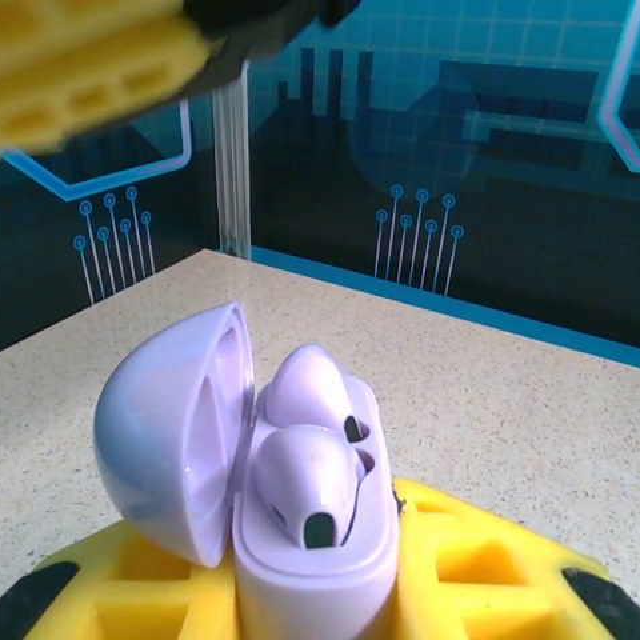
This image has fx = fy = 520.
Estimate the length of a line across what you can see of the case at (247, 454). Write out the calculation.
Physical size ≈ 4.1 cm
Opposite edges: (138, 348), (391, 593)
Size in the image = √((391 - 138)² + (593 - 348)²) = 352 px
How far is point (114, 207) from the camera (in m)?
0.667
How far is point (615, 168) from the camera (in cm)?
57.2
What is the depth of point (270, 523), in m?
0.059
